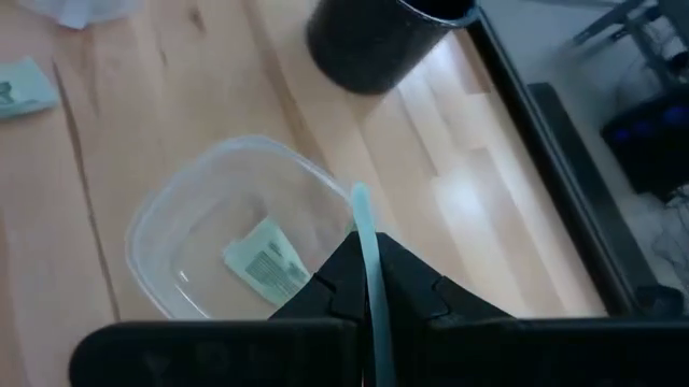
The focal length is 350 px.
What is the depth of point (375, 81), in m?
0.26
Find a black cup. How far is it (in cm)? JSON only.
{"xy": [371, 37], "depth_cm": 22.4}
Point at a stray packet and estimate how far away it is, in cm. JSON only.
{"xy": [262, 258], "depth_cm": 19.6}
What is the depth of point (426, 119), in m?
0.30
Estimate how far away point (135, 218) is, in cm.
18.1
